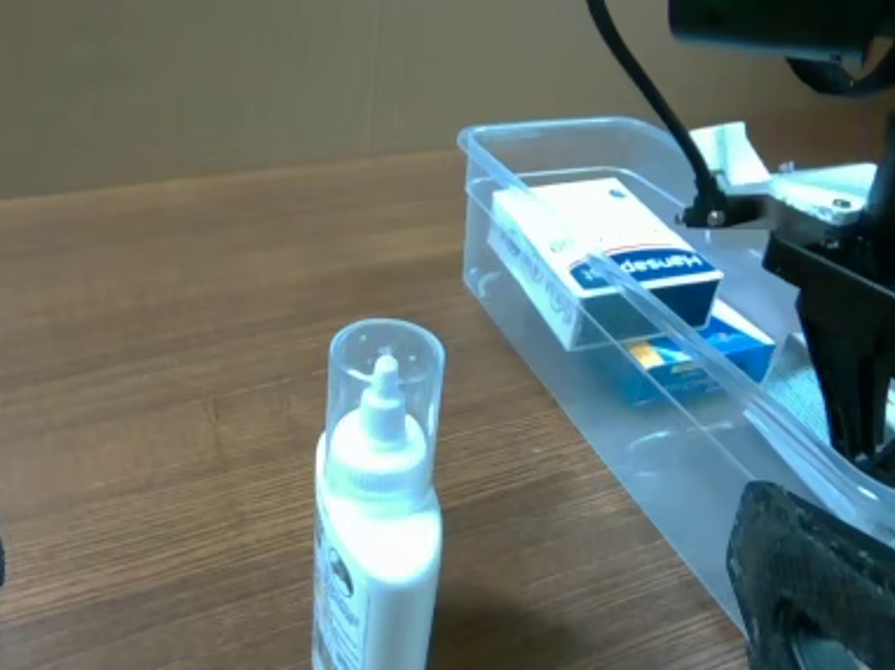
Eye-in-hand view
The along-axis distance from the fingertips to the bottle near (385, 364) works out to 0.087 m.
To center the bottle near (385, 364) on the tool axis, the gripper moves 0.004 m to the right and 0.037 m down.
